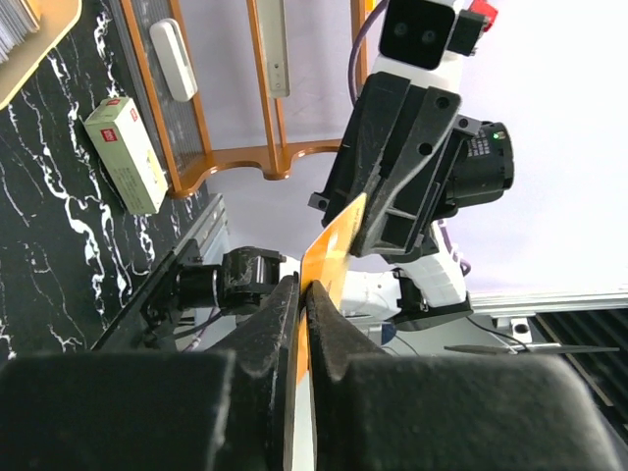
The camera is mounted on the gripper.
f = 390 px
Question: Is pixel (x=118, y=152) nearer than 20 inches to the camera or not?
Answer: yes

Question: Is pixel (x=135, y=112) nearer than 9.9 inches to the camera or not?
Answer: no

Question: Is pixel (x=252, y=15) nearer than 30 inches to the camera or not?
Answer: yes

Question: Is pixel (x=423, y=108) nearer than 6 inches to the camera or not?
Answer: no

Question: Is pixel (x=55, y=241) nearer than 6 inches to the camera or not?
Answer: no

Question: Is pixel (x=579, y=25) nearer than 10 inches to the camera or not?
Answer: no

